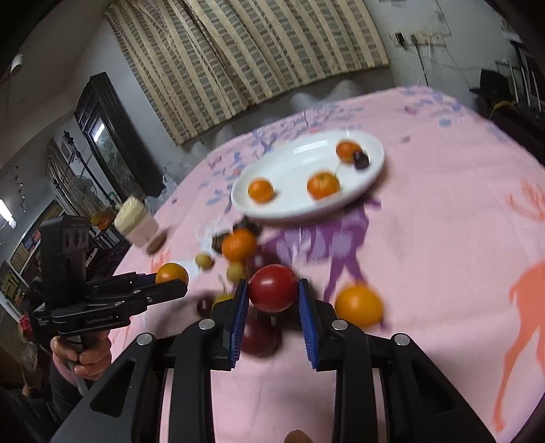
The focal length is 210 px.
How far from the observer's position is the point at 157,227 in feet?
1.374

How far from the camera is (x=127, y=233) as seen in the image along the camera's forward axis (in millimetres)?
368

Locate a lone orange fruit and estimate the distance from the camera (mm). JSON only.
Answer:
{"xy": [358, 305], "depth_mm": 134}

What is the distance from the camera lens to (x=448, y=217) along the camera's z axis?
6.36 inches

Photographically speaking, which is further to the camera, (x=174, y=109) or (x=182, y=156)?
(x=182, y=156)

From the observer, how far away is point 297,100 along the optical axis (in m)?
0.999

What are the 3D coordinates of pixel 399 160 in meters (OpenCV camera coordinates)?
(0.190, -0.109, 0.264)

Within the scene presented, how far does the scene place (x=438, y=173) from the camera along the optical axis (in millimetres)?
206

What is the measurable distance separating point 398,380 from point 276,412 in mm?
121

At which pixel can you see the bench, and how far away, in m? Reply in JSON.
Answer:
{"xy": [443, 239], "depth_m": 0.152}

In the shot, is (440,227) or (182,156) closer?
(440,227)

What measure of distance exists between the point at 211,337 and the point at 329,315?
0.166ft

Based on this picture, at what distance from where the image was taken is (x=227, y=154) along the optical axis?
2.177 ft

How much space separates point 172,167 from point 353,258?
173.6 centimetres

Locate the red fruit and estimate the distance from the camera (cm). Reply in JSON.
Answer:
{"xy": [273, 288], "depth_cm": 11.4}

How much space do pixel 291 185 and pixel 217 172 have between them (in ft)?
1.091

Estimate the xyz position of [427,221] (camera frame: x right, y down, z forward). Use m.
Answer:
(0.160, -0.011, 0.175)

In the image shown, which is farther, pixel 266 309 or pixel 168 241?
pixel 168 241

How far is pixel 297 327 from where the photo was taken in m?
0.170

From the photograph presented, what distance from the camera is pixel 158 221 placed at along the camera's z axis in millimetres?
528

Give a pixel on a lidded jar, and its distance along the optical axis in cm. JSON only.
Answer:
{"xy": [138, 222], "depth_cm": 37.1}
